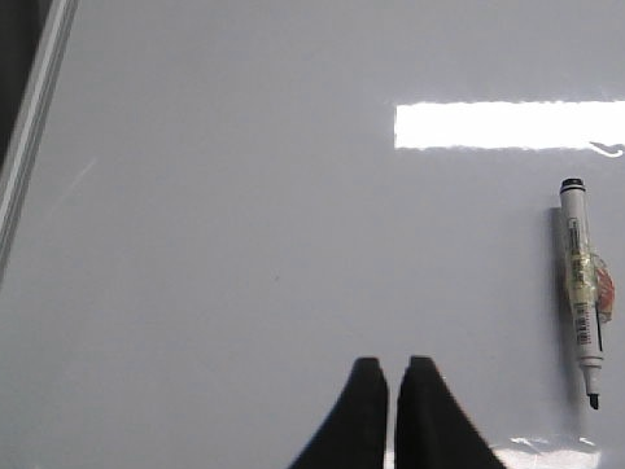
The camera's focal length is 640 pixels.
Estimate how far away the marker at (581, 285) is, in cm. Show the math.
Physical size ≈ 13.7 cm
Opposite edges: (570, 179), (595, 409)
Apparent size = √((595 - 570)² + (409 - 179)²) = 231 px
Distance from the camera = focal length × physical size / apparent size = 640 × 13.7 / 231 = 38.0 cm
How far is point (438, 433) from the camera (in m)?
0.086
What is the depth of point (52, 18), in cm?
45.5
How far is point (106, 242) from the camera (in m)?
0.383
